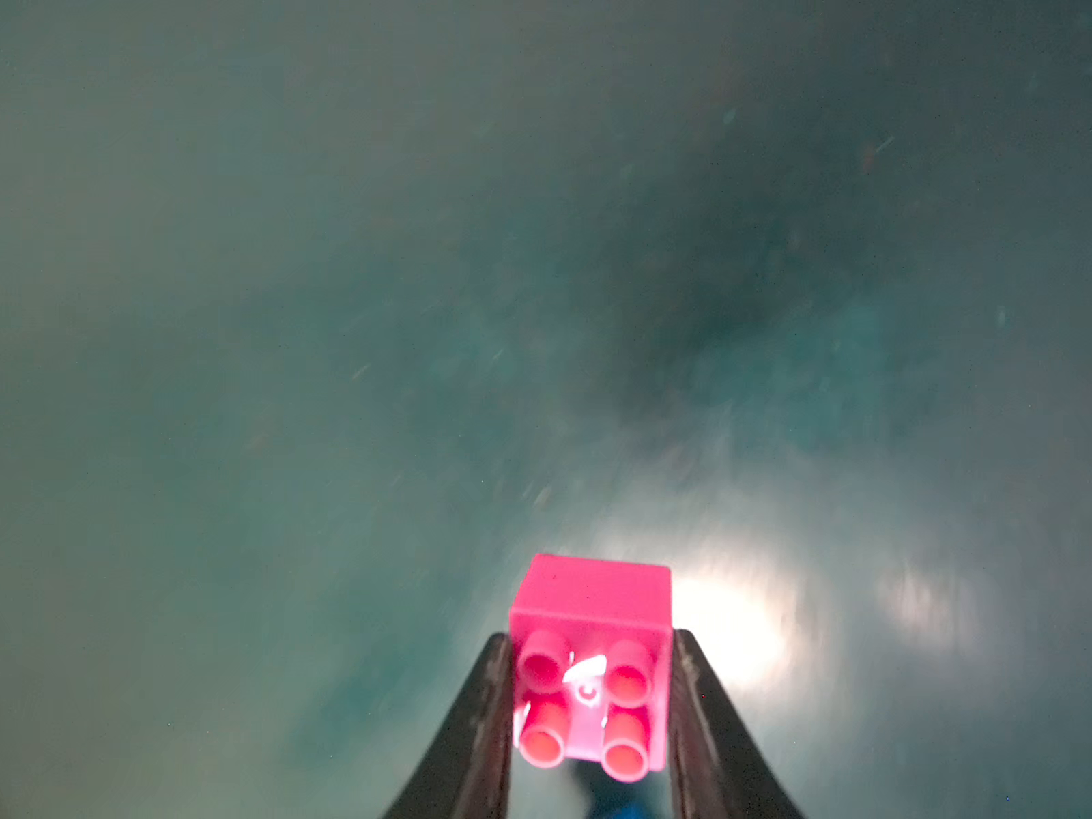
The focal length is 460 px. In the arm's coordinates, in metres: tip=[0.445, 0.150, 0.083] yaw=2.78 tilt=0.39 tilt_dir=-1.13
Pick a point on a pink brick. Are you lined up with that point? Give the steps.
Pink brick: pixel (585, 604)
Spot straight below the gripper: (574, 666)
Offset right in the image: about 0.003 m
Offset up in the image: about 0.016 m
Image right, in the arm's axes = (cos(yaw), sin(yaw)) = (cos(2.78), sin(2.78)) = (-0.935, 0.354)
Image up, in the arm's axes = (-sin(yaw), cos(yaw)) = (-0.354, -0.935)
Move = offset right * image right + offset up * image up = 0.003 * (-0.935, 0.354) + 0.016 * (-0.354, -0.935) = (-0.008, -0.014) m
Goal = tip + move = (0.445, 0.150) + (-0.008, -0.014) = (0.437, 0.136) m
Length of the move = sqrt((-0.008)^2 + (-0.014)^2) = 0.016 m
Lined up (within 0.02 m)? 0.016 < 0.02, so yes
